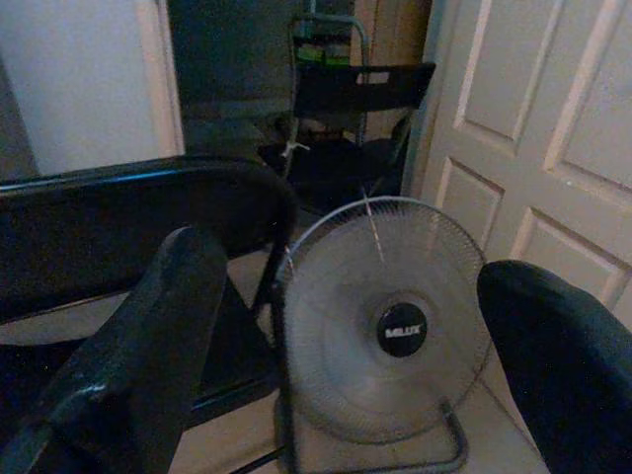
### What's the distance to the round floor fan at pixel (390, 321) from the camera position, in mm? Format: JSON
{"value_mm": 666}

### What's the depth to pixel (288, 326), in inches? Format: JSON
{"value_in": 24.1}

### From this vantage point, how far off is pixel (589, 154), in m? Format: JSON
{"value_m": 0.657}

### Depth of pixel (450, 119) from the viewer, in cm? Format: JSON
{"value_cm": 95.8}

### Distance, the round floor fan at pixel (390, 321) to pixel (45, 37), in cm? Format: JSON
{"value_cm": 89.3}

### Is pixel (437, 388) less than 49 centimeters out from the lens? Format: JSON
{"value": false}

